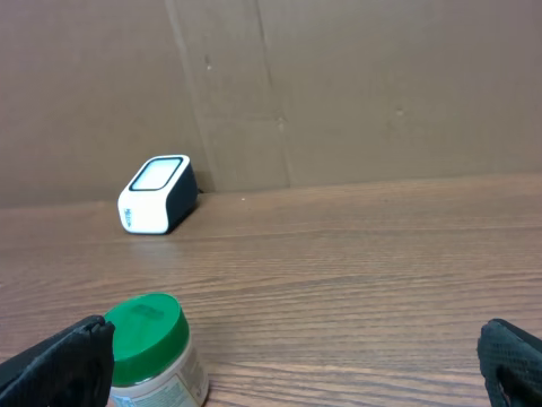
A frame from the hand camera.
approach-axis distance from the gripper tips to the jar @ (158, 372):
10.2 cm
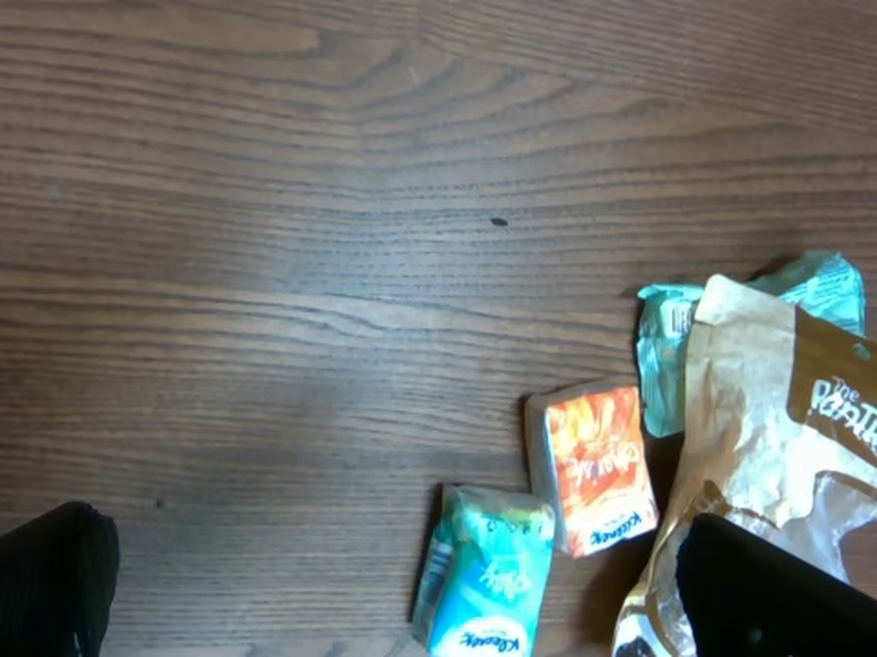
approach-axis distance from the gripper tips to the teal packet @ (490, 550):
11.9 cm
